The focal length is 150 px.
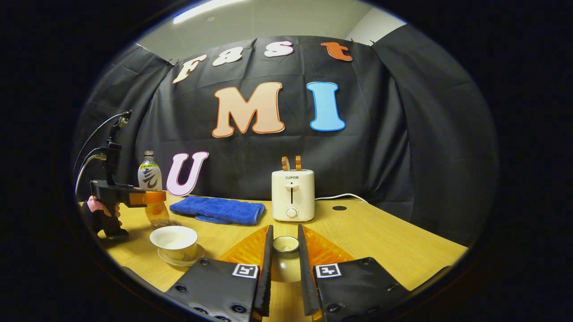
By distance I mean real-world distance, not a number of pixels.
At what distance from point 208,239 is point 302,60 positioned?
41.48 inches

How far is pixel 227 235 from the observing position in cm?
30.9

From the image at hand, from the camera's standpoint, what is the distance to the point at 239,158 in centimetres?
73.3

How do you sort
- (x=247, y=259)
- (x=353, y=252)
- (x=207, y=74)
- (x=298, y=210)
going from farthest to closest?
(x=207, y=74), (x=298, y=210), (x=353, y=252), (x=247, y=259)

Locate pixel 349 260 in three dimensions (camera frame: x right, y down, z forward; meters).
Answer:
(0.043, 0.076, 0.071)

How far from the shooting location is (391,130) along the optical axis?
0.59 m

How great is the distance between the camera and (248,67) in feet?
2.27

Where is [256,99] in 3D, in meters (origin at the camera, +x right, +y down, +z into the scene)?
(-0.166, -0.393, 0.683)

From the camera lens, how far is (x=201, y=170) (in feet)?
2.48

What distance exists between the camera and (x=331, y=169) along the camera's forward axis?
676mm

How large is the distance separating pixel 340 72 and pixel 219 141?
0.85 metres

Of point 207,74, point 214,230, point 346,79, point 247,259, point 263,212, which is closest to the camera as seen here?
point 247,259

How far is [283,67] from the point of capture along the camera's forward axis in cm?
67.2

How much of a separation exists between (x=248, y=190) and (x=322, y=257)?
0.71 meters

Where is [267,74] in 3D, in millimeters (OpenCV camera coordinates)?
(-113, -590, 679)

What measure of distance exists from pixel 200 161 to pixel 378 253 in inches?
36.12

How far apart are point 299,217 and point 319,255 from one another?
1.166 feet

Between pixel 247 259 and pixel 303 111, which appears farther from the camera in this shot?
pixel 303 111

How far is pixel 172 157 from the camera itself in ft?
2.52

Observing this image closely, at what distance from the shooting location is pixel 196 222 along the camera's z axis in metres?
0.36

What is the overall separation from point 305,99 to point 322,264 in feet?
2.49

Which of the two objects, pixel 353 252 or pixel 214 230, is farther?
pixel 214 230

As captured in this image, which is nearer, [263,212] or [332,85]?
[263,212]
